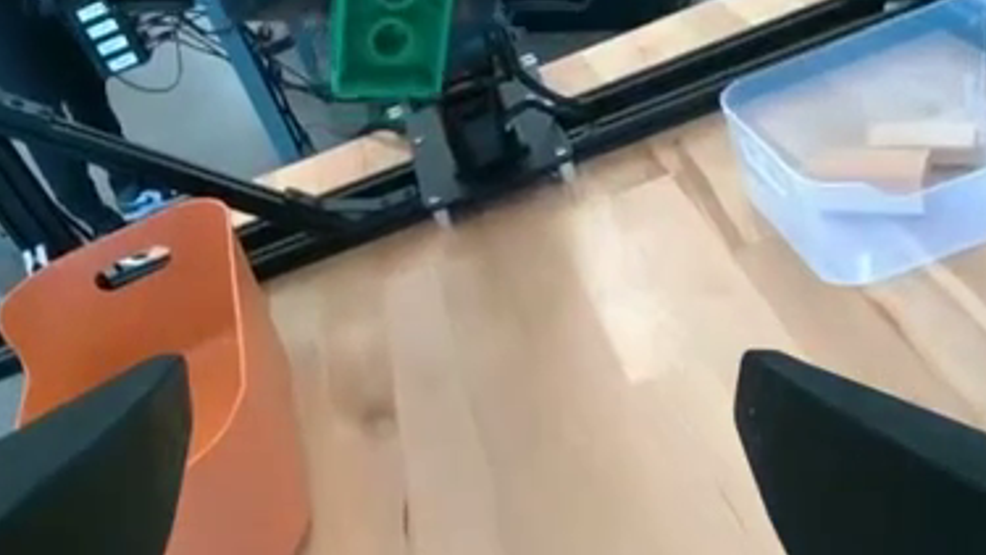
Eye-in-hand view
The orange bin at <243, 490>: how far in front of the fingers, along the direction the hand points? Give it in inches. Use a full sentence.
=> Along the tool axis, the orange bin at <243, 490> sits beyond the tool tip by 10.2 in.
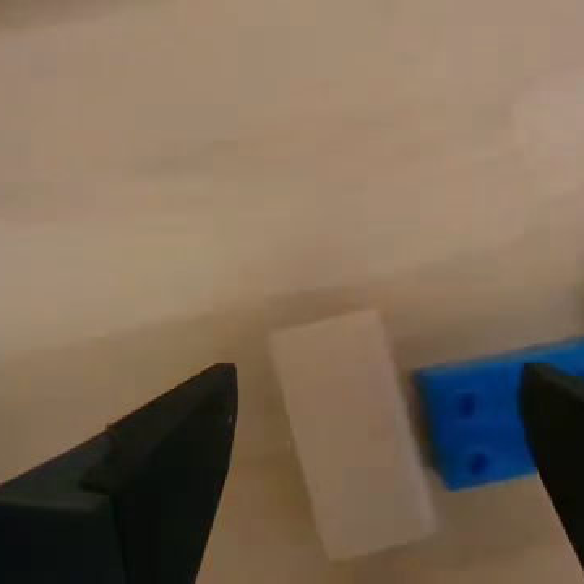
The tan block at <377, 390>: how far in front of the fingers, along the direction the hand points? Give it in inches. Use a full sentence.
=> Along the tool axis, the tan block at <377, 390> sits beyond the tool tip by 1.0 in.
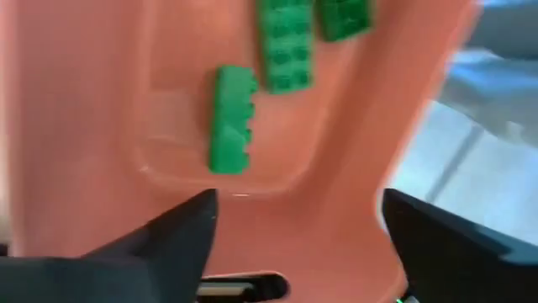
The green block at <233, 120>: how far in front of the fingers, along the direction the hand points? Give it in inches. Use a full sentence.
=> Along the tool axis, the green block at <233, 120> sits beyond the tool tip by 3.9 in.
